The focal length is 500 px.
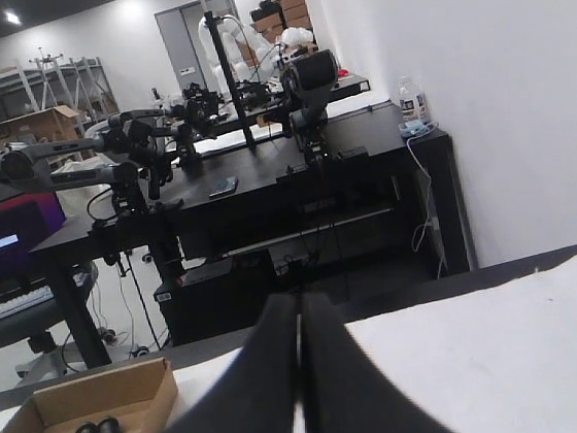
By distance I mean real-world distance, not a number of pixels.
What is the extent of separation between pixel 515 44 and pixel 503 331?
0.420 meters

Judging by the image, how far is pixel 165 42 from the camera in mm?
5570

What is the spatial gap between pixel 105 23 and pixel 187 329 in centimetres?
478.5

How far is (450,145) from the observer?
1262mm

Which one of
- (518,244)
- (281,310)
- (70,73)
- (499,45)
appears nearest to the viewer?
(281,310)

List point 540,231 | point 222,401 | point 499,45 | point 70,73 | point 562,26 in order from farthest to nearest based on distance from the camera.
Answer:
point 70,73 > point 540,231 > point 499,45 > point 562,26 > point 222,401

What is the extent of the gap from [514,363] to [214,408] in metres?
0.427

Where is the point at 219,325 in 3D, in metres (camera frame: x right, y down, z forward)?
(-0.242, 0.384, 1.818)

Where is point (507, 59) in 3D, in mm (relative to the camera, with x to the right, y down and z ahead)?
(323, -232, 732)

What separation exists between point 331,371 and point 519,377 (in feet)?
1.300

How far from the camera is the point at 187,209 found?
1.327 metres

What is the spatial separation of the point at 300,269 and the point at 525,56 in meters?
1.568

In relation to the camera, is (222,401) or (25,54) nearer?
(222,401)

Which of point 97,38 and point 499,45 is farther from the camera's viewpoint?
point 97,38

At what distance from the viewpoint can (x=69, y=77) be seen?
5401 mm

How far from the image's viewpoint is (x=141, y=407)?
528 millimetres

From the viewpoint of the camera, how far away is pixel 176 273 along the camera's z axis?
1865 mm

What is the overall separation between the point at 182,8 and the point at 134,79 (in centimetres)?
96.8

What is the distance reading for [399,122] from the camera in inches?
62.09

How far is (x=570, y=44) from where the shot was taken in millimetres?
551

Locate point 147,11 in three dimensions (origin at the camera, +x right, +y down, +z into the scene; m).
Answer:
(-1.552, -2.259, 5.516)

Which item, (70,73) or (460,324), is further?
(70,73)

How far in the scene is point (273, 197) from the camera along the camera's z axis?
133.0 cm
